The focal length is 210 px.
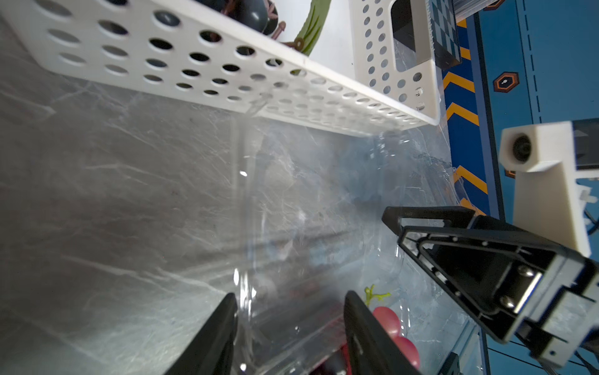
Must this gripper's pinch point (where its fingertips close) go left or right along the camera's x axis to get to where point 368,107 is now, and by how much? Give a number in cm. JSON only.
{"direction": "right", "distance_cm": 5.5}

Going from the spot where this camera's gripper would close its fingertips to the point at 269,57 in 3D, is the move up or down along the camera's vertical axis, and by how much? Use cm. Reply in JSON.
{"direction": "up", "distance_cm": 10.1}

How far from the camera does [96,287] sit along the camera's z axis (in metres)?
0.106

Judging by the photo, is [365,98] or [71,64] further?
[365,98]

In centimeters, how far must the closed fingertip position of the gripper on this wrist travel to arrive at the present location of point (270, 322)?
9.0

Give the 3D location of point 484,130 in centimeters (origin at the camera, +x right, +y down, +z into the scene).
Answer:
(48.1, -12.6, 52.5)

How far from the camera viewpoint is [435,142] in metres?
0.445

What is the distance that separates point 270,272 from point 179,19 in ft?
0.514

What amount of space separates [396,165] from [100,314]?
1.145 feet

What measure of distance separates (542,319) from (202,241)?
214 mm

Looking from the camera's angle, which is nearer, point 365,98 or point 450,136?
point 365,98

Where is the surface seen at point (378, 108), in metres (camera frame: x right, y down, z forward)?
(0.063, -0.052, 0.155)

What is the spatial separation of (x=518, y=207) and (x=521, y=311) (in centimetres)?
8.8

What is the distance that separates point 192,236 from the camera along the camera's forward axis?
5.35 inches

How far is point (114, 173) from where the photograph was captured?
11.4 cm

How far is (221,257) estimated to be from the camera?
0.481 ft

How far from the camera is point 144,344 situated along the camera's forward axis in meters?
0.116

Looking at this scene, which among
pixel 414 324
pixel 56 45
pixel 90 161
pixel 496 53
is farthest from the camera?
pixel 496 53

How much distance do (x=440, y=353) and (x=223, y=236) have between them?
0.455m

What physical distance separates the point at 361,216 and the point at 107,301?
0.233 metres

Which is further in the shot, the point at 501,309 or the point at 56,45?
the point at 501,309

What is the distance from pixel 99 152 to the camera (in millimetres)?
111

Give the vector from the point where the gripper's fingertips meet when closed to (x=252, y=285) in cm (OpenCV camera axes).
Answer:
(-3.1, 2.1, 6.4)

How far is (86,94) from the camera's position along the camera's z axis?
109 millimetres

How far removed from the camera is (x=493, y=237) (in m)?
0.135

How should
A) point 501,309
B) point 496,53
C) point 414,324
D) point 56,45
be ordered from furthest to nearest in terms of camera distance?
point 496,53
point 414,324
point 501,309
point 56,45

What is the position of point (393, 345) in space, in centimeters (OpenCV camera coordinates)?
(3.2, 4.7, 6.6)
